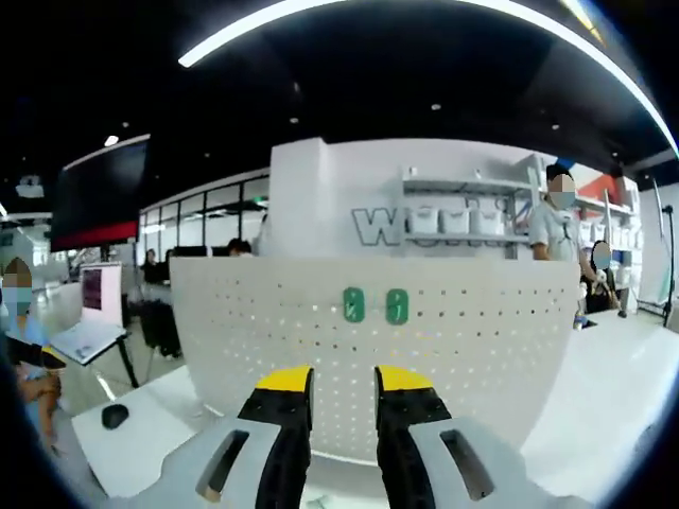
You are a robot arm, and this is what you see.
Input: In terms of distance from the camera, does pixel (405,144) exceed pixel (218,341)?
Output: Yes.
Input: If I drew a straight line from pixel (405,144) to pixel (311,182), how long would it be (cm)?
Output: 131 centimetres.
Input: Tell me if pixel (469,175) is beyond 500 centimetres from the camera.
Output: No.
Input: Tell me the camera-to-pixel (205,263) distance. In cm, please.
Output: 33 centimetres.
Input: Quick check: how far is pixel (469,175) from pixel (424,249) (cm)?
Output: 113 centimetres.
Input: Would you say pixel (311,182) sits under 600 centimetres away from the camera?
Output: Yes.
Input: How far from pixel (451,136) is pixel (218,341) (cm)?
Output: 305 centimetres.
